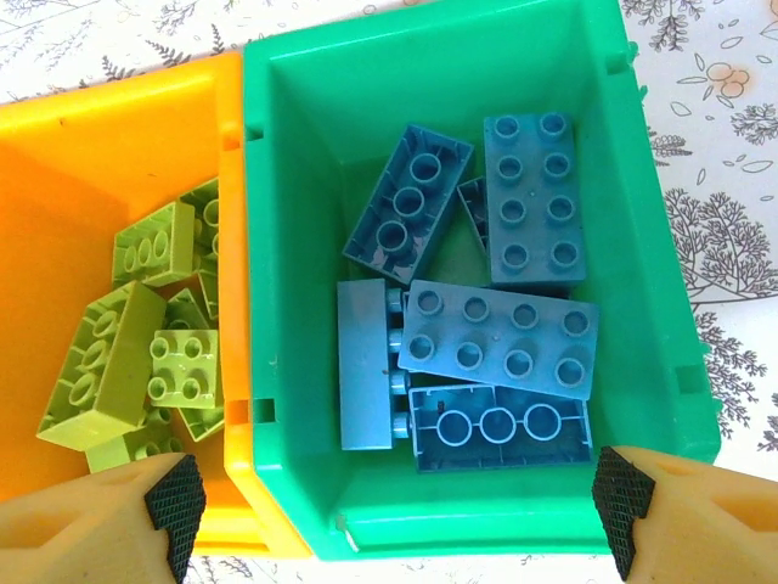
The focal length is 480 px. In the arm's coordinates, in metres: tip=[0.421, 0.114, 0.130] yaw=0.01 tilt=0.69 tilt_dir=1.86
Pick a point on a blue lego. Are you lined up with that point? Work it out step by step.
Blue lego: at (406, 218)
Spot straight below the gripper: (449, 436)
Error right in the image ~ -0.013 m
Error up in the image ~ 0.085 m
Image right, in the arm's axes = (cos(yaw), sin(yaw)) = (cos(0.01), sin(0.01)) = (1.000, 0.010)
Image up, in the arm's axes = (-sin(yaw), cos(yaw)) = (-0.010, 1.000)
Move = error right * image right + error up * image up = -0.013 * (1.000, 0.010) + 0.085 * (-0.010, 1.000) = (-0.014, 0.085) m
Target = tip + move = (0.421, 0.114) + (-0.014, 0.085) = (0.407, 0.199) m
Distance to move = sqrt((-0.014)**2 + 0.085**2) = 0.086 m
Lined up (within 0.02 m)? 0.086 >= 0.02, so no
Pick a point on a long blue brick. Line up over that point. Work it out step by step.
Long blue brick: at (536, 236)
Spot straight below the gripper: (449, 436)
Error right in the image ~ 0.036 m
Error up in the image ~ 0.067 m
Image right, in the arm's axes = (cos(yaw), sin(yaw)) = (cos(0.01), sin(0.01)) = (1.000, 0.010)
Image up, in the arm's axes = (-sin(yaw), cos(yaw)) = (-0.010, 1.000)
Move = error right * image right + error up * image up = 0.036 * (1.000, 0.010) + 0.067 * (-0.010, 1.000) = (0.035, 0.067) m
Target = tip + move = (0.421, 0.114) + (0.035, 0.067) = (0.456, 0.181) m
Distance to move = sqrt(0.035**2 + 0.067**2) = 0.076 m
Lined up to begin with (within 0.02 m)? 0.076 >= 0.02, so no
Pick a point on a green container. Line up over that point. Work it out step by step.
Green container: at (336, 90)
Spot straight below the gripper: (449, 436)
Error right in the image ~ -0.031 m
Error up in the image ~ 0.123 m
Image right, in the arm's axes = (cos(yaw), sin(yaw)) = (cos(0.01), sin(0.01)) = (1.000, 0.010)
Image up, in the arm's axes = (-sin(yaw), cos(yaw)) = (-0.010, 1.000)
Move = error right * image right + error up * image up = -0.031 * (1.000, 0.010) + 0.123 * (-0.010, 1.000) = (-0.032, 0.123) m
Target = tip + move = (0.421, 0.114) + (-0.032, 0.123) = (0.389, 0.237) m
Distance to move = sqrt((-0.032)**2 + 0.123**2) = 0.127 m
Lined up to begin with (within 0.02 m)? 0.127 >= 0.02, so no
